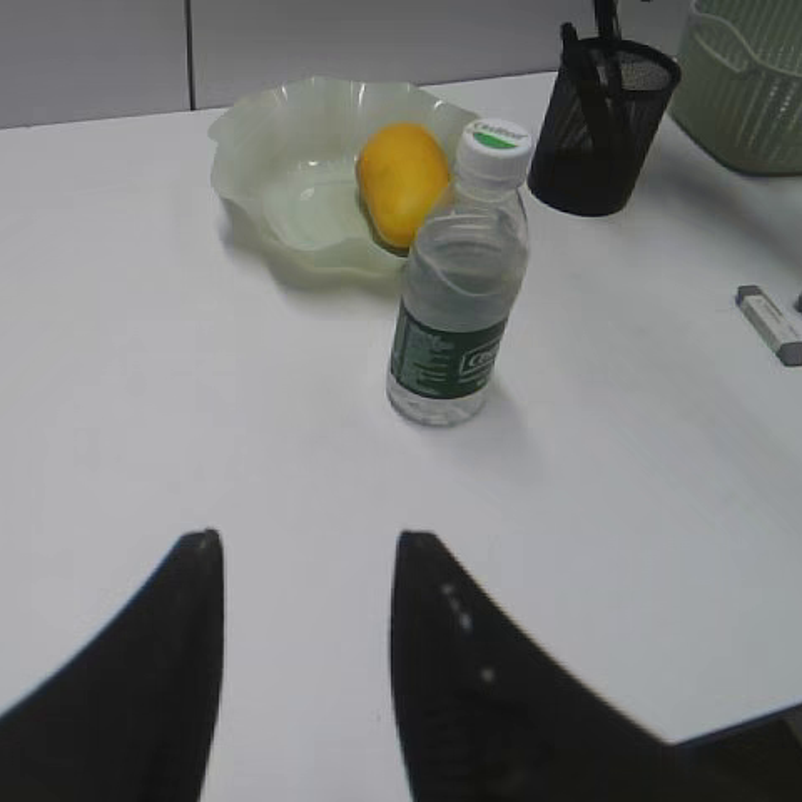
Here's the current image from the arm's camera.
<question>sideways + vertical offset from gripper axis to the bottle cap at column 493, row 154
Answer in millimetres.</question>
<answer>84 millimetres right / 36 millimetres up</answer>
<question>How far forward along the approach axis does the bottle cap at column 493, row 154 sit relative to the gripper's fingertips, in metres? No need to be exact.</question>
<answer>0.26 metres</answer>
